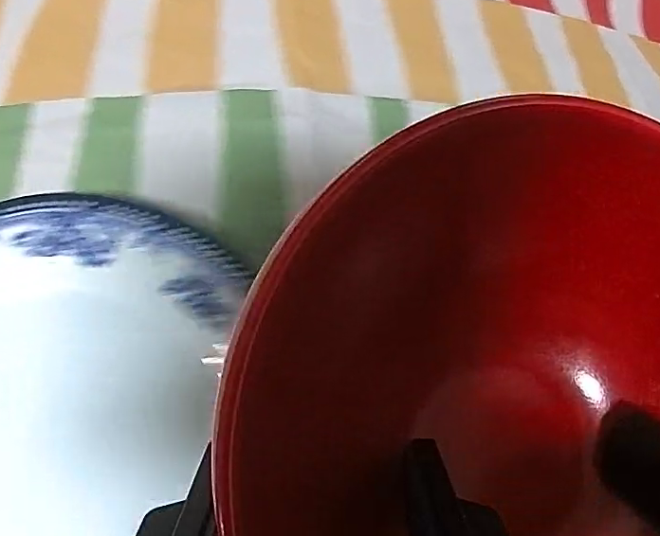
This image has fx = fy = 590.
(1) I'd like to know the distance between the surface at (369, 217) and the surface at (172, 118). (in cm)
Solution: 18.9
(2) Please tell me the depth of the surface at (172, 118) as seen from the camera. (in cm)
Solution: 26.4
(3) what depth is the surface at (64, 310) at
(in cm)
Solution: 20.1
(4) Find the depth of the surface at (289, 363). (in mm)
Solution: 98
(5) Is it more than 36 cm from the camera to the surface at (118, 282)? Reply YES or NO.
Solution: NO.
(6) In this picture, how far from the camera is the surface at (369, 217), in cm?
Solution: 10.5
